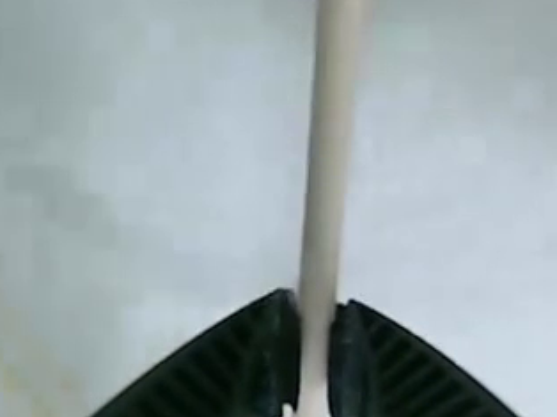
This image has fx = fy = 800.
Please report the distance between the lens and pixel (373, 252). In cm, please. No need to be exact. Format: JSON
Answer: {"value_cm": 19}
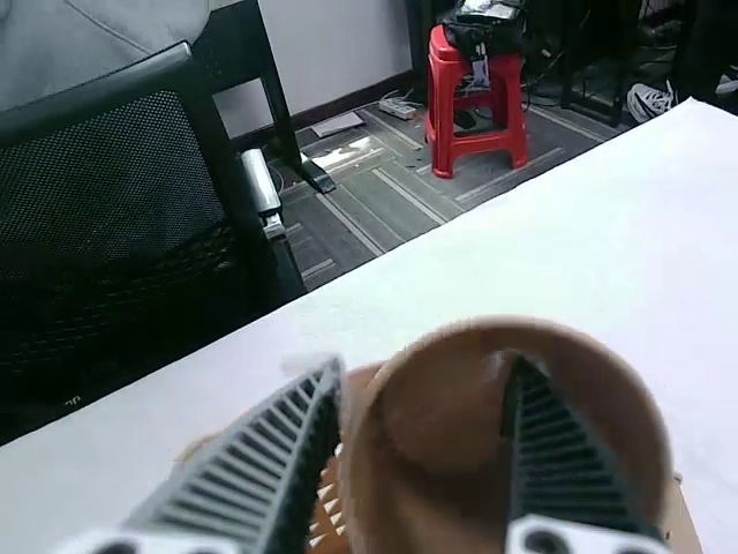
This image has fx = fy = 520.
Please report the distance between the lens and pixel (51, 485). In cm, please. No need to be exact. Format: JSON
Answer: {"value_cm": 35}
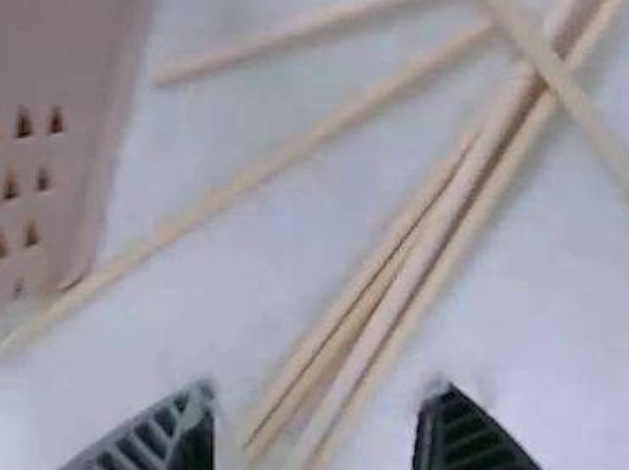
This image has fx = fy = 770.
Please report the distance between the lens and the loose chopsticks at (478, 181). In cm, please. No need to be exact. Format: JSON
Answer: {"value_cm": 20}
